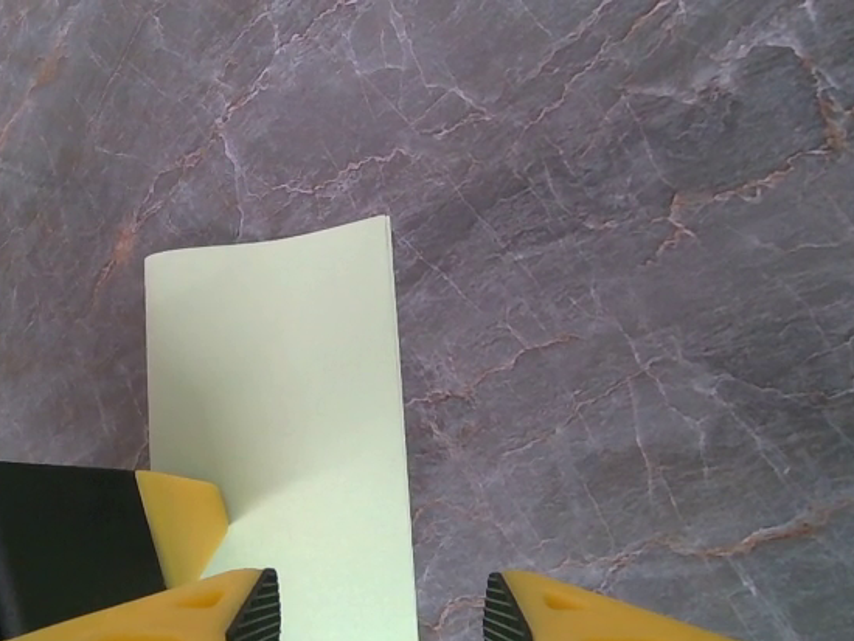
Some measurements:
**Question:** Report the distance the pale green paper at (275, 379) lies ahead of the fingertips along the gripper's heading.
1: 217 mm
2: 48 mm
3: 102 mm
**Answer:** 3: 102 mm

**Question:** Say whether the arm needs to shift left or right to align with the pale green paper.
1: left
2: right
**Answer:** 1: left

